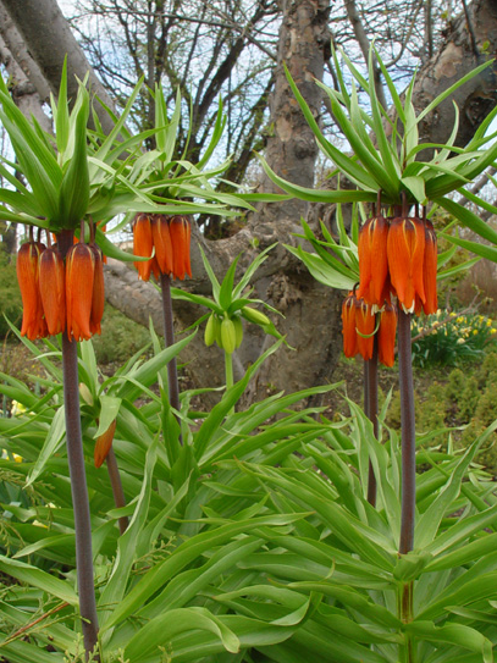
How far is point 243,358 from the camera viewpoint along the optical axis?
3.32 metres

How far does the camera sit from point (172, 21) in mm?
8295

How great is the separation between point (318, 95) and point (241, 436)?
2301mm

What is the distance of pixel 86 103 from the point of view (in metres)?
0.81

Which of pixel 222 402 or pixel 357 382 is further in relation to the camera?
pixel 357 382

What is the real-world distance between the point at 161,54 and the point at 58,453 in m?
8.71

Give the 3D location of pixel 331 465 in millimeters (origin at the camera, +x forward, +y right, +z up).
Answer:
(1270, 181, -294)

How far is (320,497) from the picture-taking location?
997 millimetres

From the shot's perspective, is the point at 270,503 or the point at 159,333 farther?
the point at 159,333

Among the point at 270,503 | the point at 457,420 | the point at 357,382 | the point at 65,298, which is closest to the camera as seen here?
the point at 65,298

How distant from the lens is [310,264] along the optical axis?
1285mm

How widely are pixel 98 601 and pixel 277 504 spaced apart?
0.39m

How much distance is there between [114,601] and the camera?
3.48ft

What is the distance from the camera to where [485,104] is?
8.26 feet

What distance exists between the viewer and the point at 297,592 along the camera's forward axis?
1.01 m

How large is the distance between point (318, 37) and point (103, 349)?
526 cm

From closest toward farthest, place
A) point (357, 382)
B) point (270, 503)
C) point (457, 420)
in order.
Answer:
point (270, 503) → point (457, 420) → point (357, 382)

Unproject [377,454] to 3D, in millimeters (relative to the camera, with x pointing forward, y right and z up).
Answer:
(1246, 277, -264)

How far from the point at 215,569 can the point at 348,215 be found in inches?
80.8

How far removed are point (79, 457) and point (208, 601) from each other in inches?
16.2

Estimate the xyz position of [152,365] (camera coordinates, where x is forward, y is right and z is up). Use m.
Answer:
(1.23, -0.20, -0.07)

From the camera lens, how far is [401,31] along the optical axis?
5447 mm

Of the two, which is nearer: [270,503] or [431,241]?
[431,241]
